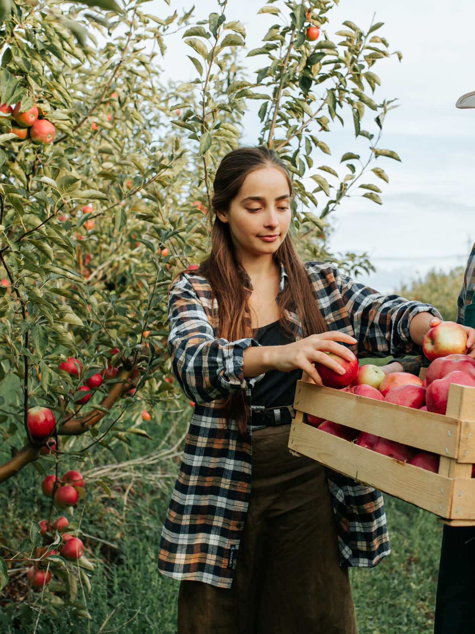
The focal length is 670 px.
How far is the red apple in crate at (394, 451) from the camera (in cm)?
135.5
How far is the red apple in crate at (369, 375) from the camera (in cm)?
161.5
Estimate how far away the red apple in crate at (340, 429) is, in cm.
150.5
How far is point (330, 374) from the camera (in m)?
1.557
